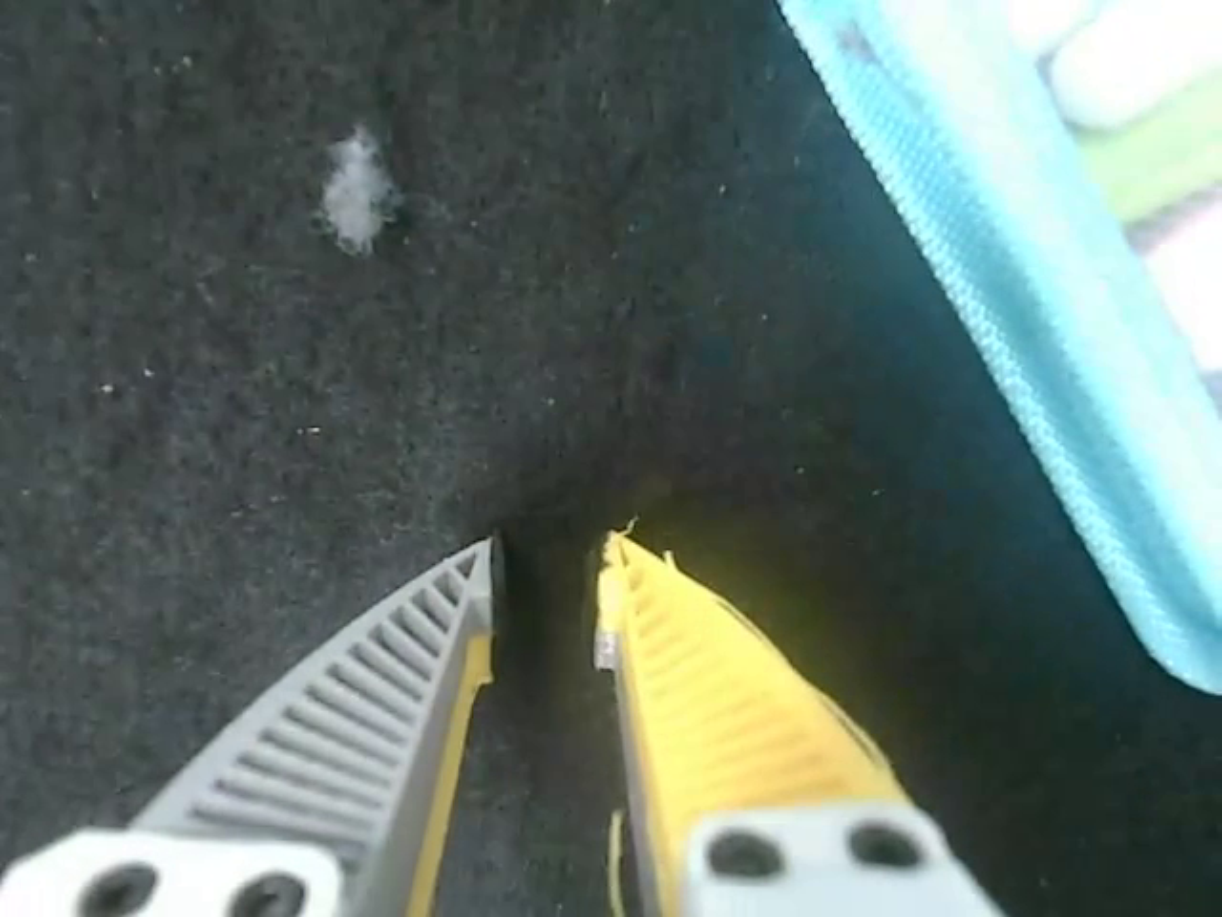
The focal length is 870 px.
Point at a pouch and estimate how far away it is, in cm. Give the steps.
Position in the image: (1012, 308)
Edges: (982, 357), (1143, 265)
Span in the image = √((1143 - 982)² + (357 - 265)²) = 185 px
Actual span ≈ 2.2 cm
Depth = focal length × actual span / span in the image = 870 × 2.2 / 185 = 10.3 cm
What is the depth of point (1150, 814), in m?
0.13
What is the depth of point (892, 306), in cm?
11.0
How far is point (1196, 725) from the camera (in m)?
0.12
